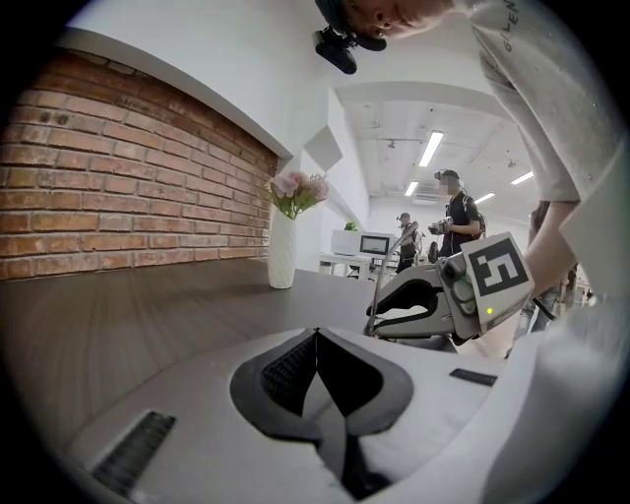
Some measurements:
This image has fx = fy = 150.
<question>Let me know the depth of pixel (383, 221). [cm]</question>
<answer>Maybe 471.8 cm.</answer>
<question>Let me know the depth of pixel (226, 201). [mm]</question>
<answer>Somewhere near 646 mm.</answer>
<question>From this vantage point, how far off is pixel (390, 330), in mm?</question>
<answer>160 mm, roughly.</answer>
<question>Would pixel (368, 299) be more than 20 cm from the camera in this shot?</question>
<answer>Yes.</answer>
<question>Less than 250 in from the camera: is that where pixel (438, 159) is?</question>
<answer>Yes.</answer>
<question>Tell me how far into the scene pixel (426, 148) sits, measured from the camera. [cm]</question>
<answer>It's about 208.7 cm away.</answer>
